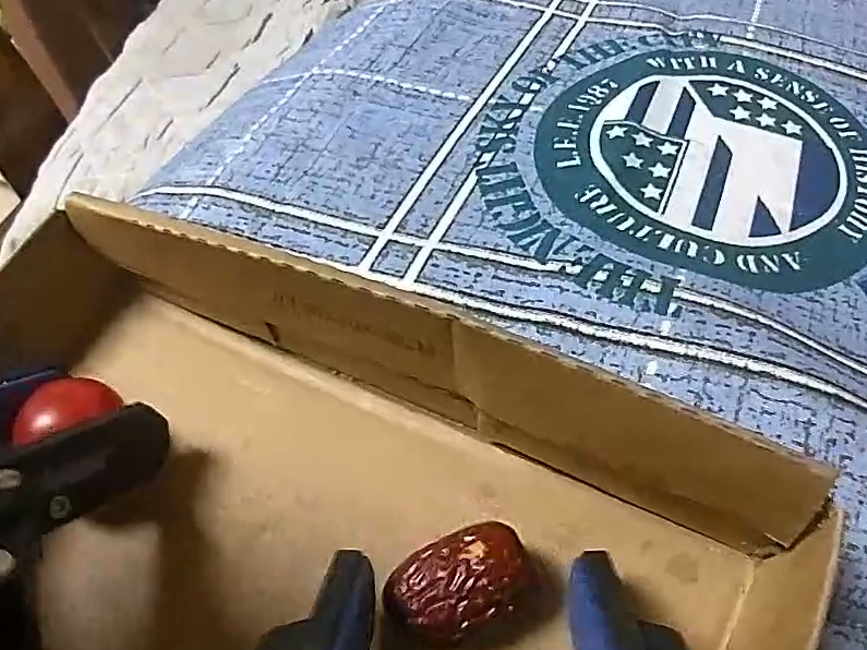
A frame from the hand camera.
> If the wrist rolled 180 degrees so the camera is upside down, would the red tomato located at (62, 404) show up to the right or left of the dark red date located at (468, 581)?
right
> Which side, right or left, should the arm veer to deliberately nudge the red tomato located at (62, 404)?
left
